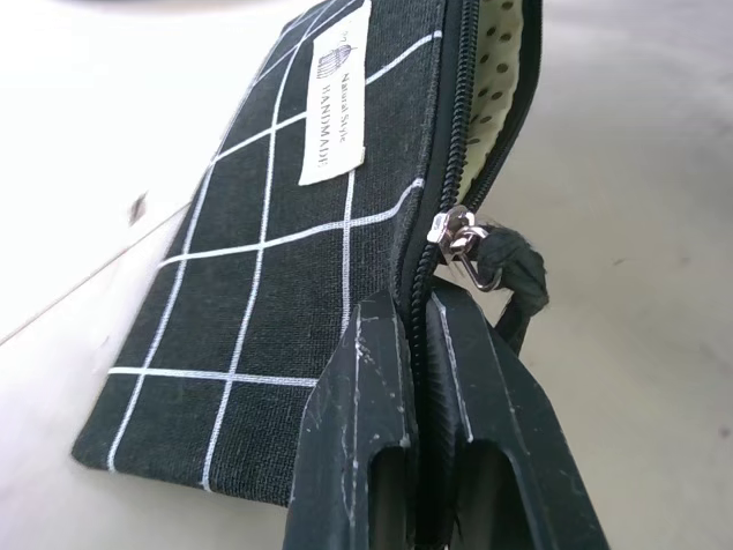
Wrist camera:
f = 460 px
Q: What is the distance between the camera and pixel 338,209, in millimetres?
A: 124 millimetres
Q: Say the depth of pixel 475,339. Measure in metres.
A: 0.069 metres
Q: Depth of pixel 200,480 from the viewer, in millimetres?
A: 116 millimetres
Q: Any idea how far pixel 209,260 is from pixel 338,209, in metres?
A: 0.062 metres
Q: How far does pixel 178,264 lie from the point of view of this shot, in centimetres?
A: 17.1 centimetres
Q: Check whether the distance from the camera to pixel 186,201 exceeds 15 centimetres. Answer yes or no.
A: yes
